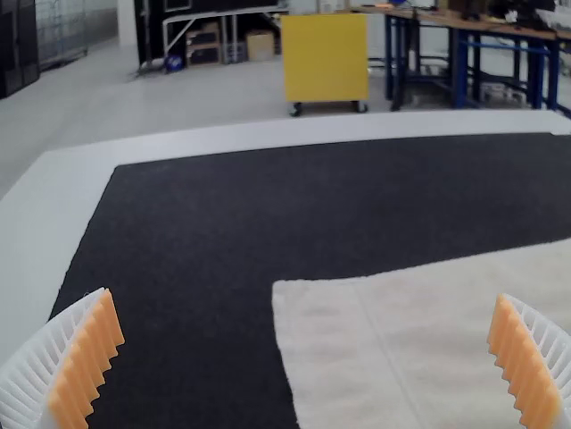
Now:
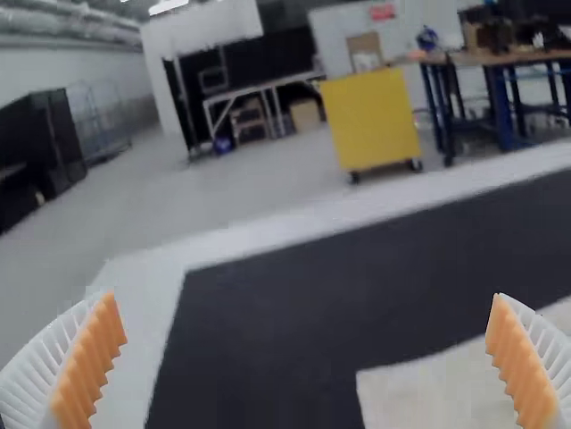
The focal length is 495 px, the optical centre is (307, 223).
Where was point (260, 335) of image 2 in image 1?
[180, 234]
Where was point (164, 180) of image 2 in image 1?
[112, 90]
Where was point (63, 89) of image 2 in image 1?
out of view
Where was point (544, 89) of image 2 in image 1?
[507, 63]
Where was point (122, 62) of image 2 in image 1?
out of view
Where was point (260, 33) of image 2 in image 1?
out of view
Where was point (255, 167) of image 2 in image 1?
[202, 88]
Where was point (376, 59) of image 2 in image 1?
[342, 2]
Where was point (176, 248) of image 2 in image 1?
[111, 145]
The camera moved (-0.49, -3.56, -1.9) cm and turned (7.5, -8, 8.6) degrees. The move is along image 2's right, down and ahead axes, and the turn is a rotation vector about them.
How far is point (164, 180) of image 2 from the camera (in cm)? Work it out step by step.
In image 1: (112, 90)
Lens distortion: too large to triangulate
Depth by eye ≈ 579.1 cm
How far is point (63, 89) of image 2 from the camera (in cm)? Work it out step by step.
In image 1: out of view, so can't triangulate
Depth by eye ≈ 623.0 cm
